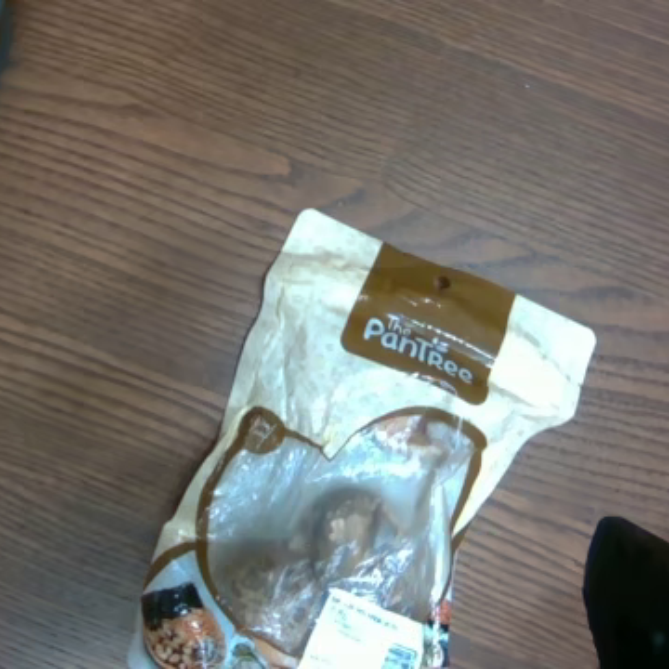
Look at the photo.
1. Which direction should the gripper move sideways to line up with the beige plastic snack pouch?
right
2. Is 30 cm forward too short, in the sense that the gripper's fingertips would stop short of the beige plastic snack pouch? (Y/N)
N
